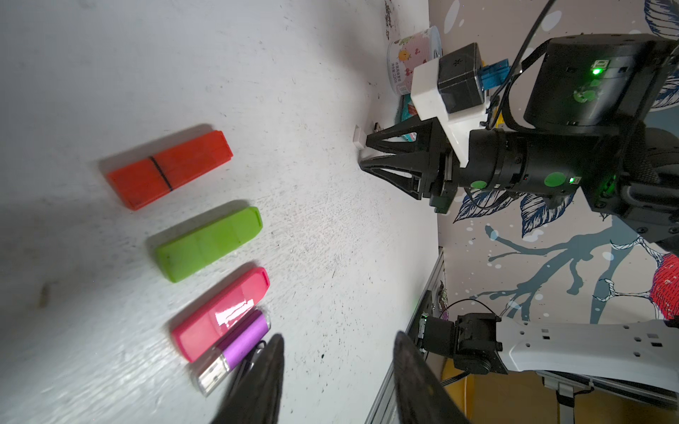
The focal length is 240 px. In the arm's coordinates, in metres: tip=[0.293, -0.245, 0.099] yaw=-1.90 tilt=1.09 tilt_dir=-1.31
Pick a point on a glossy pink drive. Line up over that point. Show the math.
Glossy pink drive: pixel (222, 314)
Spot straight below the gripper: (226, 306)
Gap right in the image ≈ -0.002 m
Gap up in the image ≈ -0.004 m
Image right, in the arm's axes = (cos(yaw), sin(yaw)) = (cos(-1.90), sin(-1.90)) = (-0.323, -0.946)
Image up, in the arm's axes = (-sin(yaw), cos(yaw)) = (0.946, -0.323)
Move = gap right × image right + gap up × image up = -0.002 × (-0.323, -0.946) + (-0.004) × (0.946, -0.323) = (-0.003, 0.003) m
New position = tip + move = (0.293, -0.245) + (-0.003, 0.003) = (0.290, -0.242) m
Length of the move = √((-0.003)² + 0.003²) = 0.004 m
Lined up to begin with (within 0.02 m)? 0.004 < 0.02, so yes
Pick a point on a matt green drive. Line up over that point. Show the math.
Matt green drive: pixel (209, 244)
Spot straight below the gripper: (226, 306)
Gap right in the image ≈ -0.012 m
Gap up in the image ≈ 0.034 m
Image right, in the arm's axes = (cos(yaw), sin(yaw)) = (cos(-1.90), sin(-1.90)) = (-0.323, -0.946)
Image up, in the arm's axes = (-sin(yaw), cos(yaw)) = (0.946, -0.323)
Move = gap right × image right + gap up × image up = -0.012 × (-0.323, -0.946) + 0.034 × (0.946, -0.323) = (0.036, 0.000) m
New position = tip + move = (0.293, -0.245) + (0.036, 0.000) = (0.329, -0.245) m
Length of the move = √(0.036² + 0.000²) = 0.036 m
Lined up to begin with (within 0.02 m)? 0.036 ≥ 0.02, so no
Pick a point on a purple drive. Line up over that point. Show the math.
Purple drive: pixel (244, 336)
Spot straight below the gripper: (226, 306)
Gap right in the image ≈ 0.013 m
Gap up in the image ≈ -0.021 m
Image right, in the arm's axes = (cos(yaw), sin(yaw)) = (cos(-1.90), sin(-1.90)) = (-0.323, -0.946)
Image up, in the arm's axes = (-sin(yaw), cos(yaw)) = (0.946, -0.323)
Move = gap right × image right + gap up × image up = 0.013 × (-0.323, -0.946) + (-0.021) × (0.946, -0.323) = (-0.024, -0.006) m
New position = tip + move = (0.293, -0.245) + (-0.024, -0.006) = (0.269, -0.251) m
Length of the move = √((-0.024)² + (-0.006)²) = 0.025 m
Lined up to begin with (within 0.02 m)? 0.025 ≥ 0.02, so no
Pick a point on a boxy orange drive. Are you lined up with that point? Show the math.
Boxy orange drive: pixel (169, 169)
Spot straight below the gripper: (226, 306)
Gap right in the image ≈ -0.032 m
Gap up in the image ≈ 0.068 m
Image right, in the arm's axes = (cos(yaw), sin(yaw)) = (cos(-1.90), sin(-1.90)) = (-0.323, -0.946)
Image up, in the arm's axes = (-sin(yaw), cos(yaw)) = (0.946, -0.323)
Move = gap right × image right + gap up × image up = -0.032 × (-0.323, -0.946) + 0.068 × (0.946, -0.323) = (0.075, 0.008) m
New position = tip + move = (0.293, -0.245) + (0.075, 0.008) = (0.368, -0.237) m
Length of the move = √(0.075² + 0.008²) = 0.075 m
Lined up (within 0.02 m)? 0.075 ≥ 0.02, so no
